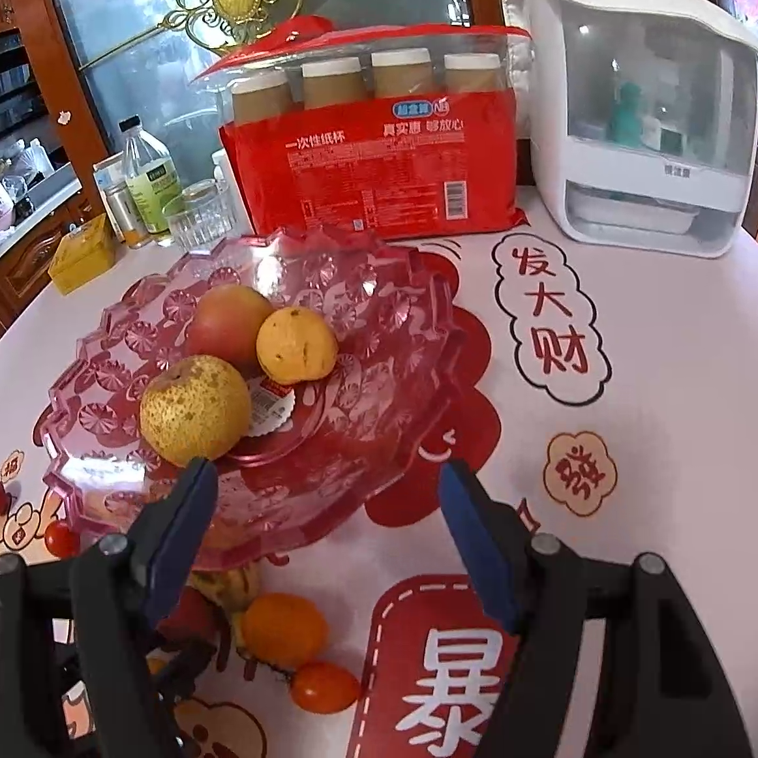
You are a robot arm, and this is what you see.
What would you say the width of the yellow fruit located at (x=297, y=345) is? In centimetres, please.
It measures about 5.3 centimetres.

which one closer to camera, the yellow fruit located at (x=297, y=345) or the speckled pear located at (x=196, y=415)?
The speckled pear is nearer the lens.

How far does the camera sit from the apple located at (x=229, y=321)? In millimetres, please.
The apple located at (x=229, y=321) sits about 264 millimetres away.

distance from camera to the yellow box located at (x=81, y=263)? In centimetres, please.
It's 51.0 centimetres away.

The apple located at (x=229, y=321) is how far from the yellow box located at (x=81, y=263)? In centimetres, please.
Just about 41.1 centimetres.

